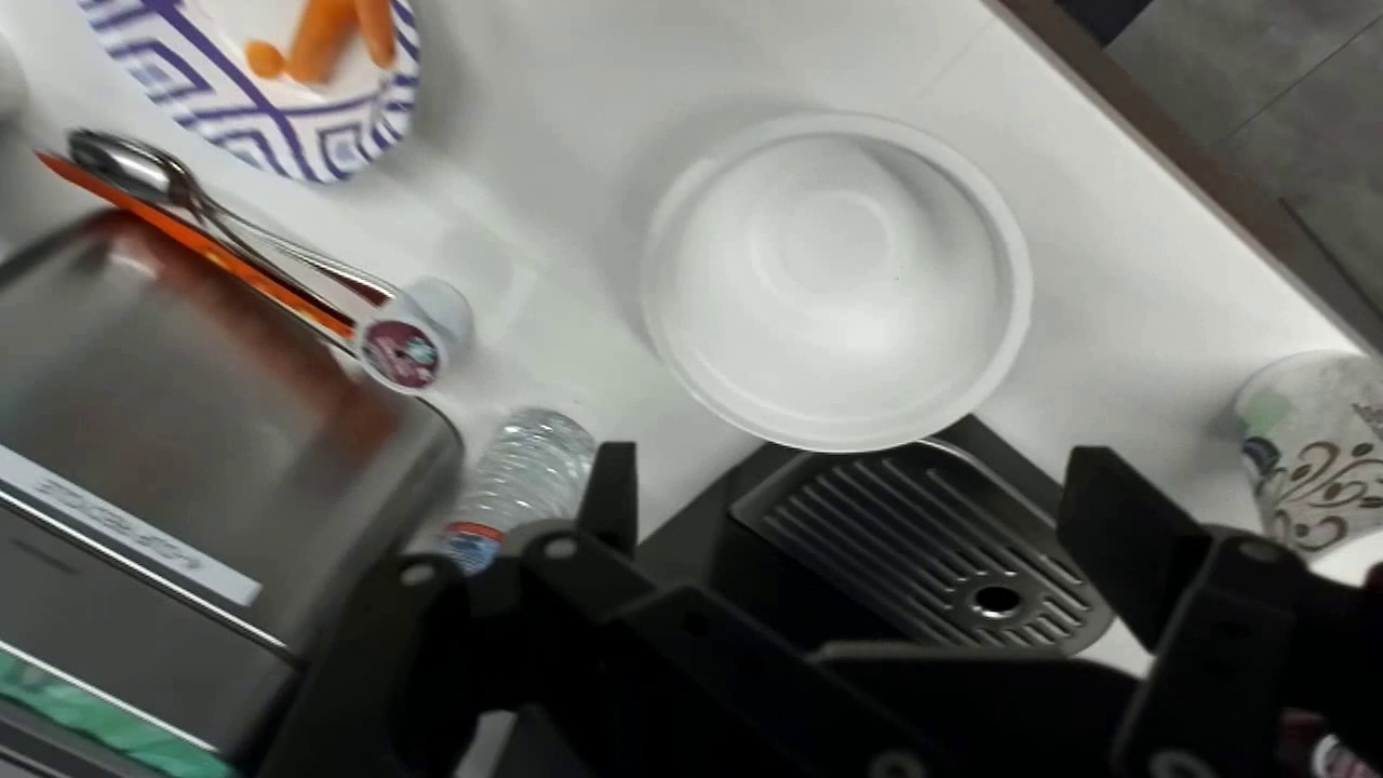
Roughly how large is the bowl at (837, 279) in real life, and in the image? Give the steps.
Actual size ≈ 15.1 cm
Opposite edges: (641, 283), (1031, 283)
Size in the image = 1031 - 641 = 390 px
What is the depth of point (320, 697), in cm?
8.6
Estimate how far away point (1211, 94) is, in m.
1.047
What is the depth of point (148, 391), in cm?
37.6
